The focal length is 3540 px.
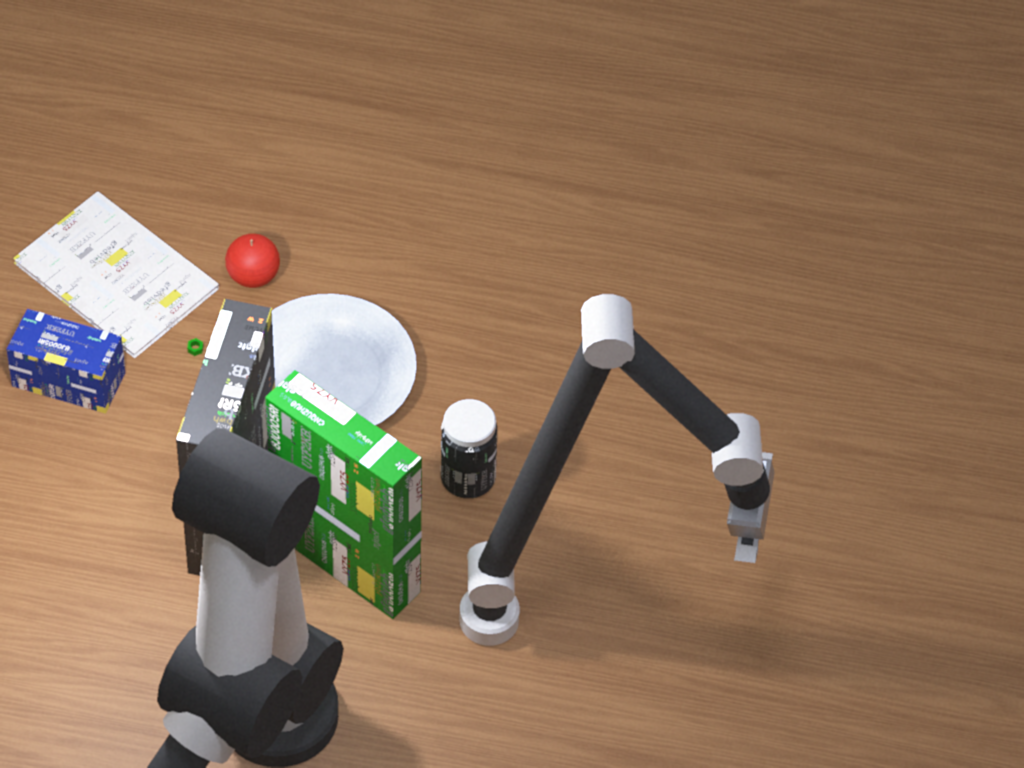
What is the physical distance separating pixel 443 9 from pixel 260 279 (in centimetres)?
55.2

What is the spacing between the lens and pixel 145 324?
4.544 metres

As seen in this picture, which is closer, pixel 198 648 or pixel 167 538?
pixel 198 648

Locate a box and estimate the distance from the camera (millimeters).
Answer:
(66, 361), 4419 millimeters

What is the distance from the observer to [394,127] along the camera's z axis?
15.615 feet

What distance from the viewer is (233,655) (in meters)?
3.803

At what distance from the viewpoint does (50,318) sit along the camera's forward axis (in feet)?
14.622

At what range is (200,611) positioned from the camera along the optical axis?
3.810 metres

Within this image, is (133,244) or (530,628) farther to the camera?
(133,244)

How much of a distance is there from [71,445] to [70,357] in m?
0.113

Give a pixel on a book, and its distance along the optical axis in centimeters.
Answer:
(116,273), 459.1 centimeters

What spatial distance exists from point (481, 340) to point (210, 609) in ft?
2.846

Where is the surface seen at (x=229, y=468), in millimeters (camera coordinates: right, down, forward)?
(-298, 89, 3738)

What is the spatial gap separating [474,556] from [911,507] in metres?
0.585

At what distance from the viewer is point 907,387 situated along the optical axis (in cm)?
453.2

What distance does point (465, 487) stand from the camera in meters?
4.388

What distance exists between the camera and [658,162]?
15.540 feet

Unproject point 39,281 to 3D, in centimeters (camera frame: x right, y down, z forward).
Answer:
(-61.3, -13.3, 459.1)

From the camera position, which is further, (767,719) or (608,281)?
(608,281)
